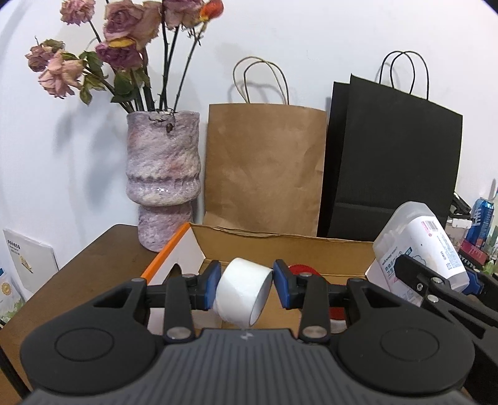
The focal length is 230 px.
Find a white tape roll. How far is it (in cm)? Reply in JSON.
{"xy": [244, 286], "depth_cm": 12.6}
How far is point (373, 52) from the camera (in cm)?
33.8
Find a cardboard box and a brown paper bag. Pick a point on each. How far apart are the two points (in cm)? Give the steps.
Cardboard box: pixel (339, 260), depth ≈ 35.2 cm
Brown paper bag: pixel (265, 152), depth ≈ 36.8 cm
Difference across the image ≈ 21.4 cm
Depth difference = 36.8 − 35.2 = 1.6 cm
Total distance = √(difference across the image² + depth difference²) = √(21.4² + 1.6²) = 21.5 cm
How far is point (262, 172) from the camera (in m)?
0.374
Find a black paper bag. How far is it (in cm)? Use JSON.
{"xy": [393, 145], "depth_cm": 30.4}
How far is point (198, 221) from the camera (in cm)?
48.1
